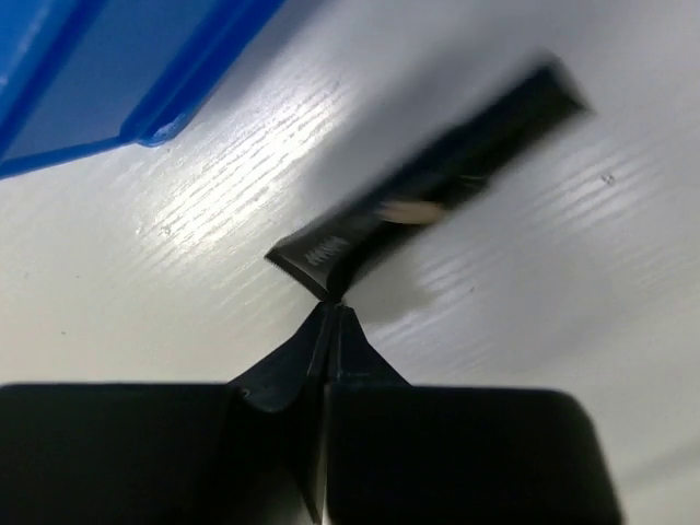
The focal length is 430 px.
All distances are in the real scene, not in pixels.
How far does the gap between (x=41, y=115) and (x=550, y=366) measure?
0.531 feet

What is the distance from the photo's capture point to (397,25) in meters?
0.116

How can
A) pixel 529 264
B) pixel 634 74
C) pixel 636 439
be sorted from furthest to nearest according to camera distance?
1. pixel 636 439
2. pixel 529 264
3. pixel 634 74

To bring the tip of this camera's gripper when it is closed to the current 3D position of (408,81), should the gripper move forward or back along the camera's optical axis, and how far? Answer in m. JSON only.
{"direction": "back", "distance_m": 0.028}

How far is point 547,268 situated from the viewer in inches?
5.54

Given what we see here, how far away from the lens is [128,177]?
137 millimetres

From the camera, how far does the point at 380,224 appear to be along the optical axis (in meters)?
0.136

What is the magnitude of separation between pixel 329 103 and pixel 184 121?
1.69 inches

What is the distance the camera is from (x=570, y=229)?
0.443 feet

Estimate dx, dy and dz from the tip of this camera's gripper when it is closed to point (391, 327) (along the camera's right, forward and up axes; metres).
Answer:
(0.021, 0.003, -0.005)

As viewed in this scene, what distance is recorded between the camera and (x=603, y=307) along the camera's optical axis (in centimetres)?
14.5

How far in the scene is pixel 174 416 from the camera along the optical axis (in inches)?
1.27

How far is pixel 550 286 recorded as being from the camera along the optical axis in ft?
0.469

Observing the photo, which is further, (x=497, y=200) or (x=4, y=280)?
(x=4, y=280)

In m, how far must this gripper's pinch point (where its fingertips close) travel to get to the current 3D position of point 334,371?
0.061

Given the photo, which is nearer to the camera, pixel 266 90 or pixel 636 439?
pixel 266 90

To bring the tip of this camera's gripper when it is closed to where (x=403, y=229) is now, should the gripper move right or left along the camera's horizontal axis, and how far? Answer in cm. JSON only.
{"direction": "right", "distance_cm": 2.3}

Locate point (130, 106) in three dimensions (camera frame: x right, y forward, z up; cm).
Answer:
(-4.9, 9.5, 3.6)

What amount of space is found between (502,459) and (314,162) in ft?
0.371

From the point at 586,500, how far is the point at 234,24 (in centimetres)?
11.3

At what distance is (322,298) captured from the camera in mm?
149

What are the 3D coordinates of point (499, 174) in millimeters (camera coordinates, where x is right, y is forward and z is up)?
(45, 130, 28)

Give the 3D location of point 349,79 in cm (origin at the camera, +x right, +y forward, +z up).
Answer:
(0.0, 12.2, 5.3)

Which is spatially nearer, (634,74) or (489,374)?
(634,74)

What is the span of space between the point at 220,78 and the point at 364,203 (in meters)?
0.055

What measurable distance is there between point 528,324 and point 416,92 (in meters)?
0.086

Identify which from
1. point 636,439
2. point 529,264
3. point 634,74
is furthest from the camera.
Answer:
point 636,439
